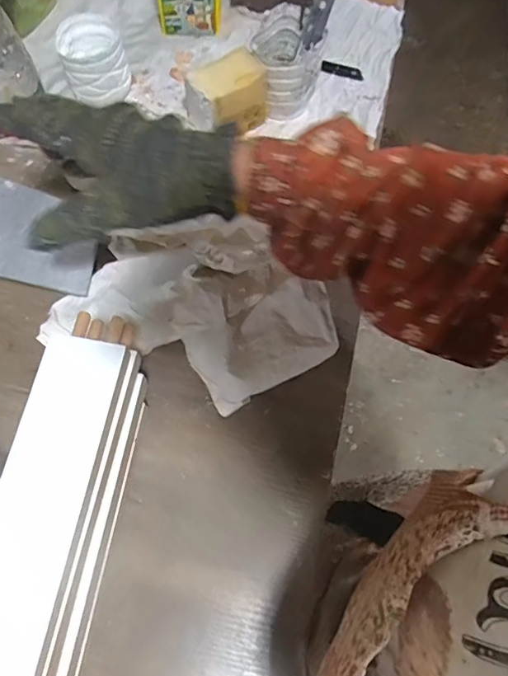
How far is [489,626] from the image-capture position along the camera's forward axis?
190 millimetres

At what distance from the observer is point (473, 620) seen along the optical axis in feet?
0.643

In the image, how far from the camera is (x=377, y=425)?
1.259 m

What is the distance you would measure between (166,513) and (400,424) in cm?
100.6

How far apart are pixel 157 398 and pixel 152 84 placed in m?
0.336

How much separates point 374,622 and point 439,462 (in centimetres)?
112.0

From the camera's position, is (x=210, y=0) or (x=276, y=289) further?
(x=210, y=0)

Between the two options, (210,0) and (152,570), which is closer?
(152,570)

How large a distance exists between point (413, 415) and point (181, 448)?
994mm

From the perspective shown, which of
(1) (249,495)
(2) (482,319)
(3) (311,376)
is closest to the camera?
(2) (482,319)

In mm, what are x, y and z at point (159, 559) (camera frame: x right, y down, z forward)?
(-66, 154, 342)

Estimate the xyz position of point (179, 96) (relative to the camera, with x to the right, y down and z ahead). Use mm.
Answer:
(-77, -249, 507)

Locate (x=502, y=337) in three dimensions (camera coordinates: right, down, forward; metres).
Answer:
(0.134, 0.000, 0.271)

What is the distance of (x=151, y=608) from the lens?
33.0cm

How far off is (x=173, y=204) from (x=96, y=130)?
0.192 ft

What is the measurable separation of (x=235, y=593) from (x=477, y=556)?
0.606ft

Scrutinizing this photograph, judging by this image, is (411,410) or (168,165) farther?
(411,410)

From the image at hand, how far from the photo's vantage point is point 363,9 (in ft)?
1.861

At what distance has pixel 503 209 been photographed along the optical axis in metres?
0.279

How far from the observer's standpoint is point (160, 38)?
0.535 m

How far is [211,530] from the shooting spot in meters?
0.351

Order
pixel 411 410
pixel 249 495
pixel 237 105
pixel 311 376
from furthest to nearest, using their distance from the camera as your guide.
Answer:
1. pixel 411 410
2. pixel 237 105
3. pixel 311 376
4. pixel 249 495

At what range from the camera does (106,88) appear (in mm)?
473
